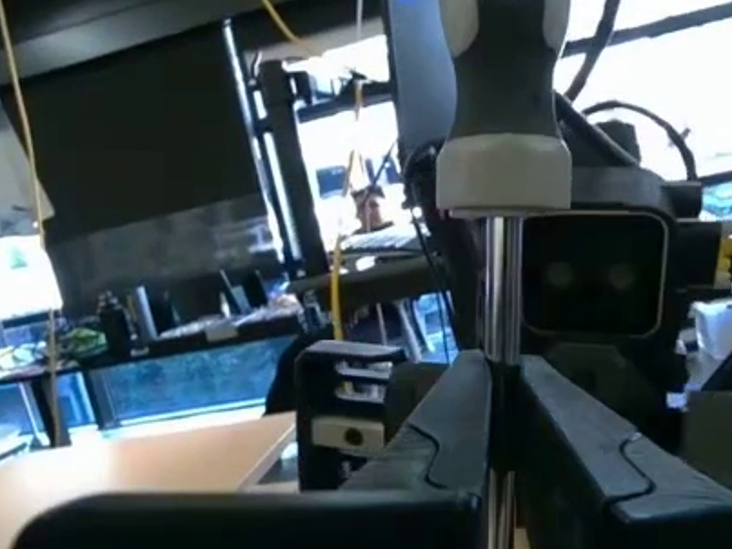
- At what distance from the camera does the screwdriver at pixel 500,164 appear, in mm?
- 92 mm
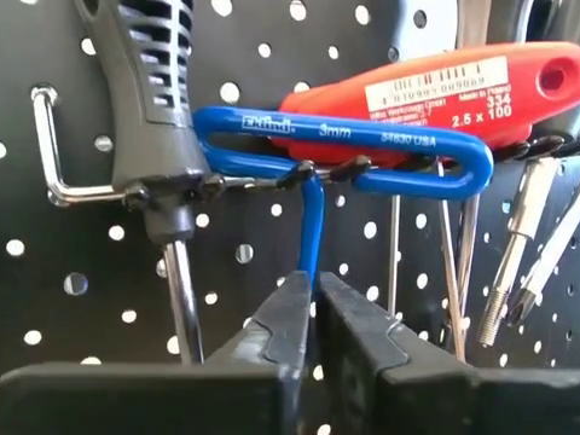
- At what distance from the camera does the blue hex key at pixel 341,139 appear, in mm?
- 102 mm
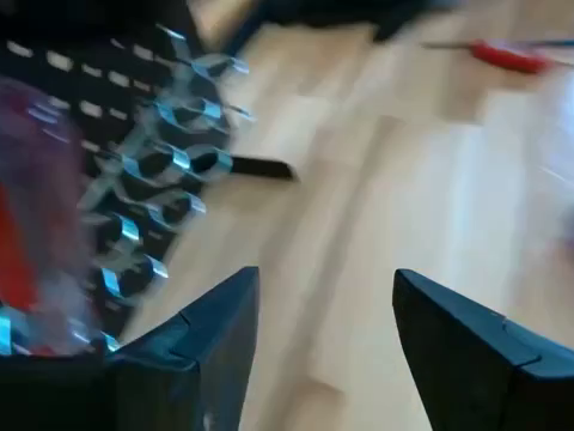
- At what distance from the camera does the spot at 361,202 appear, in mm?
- 305 mm
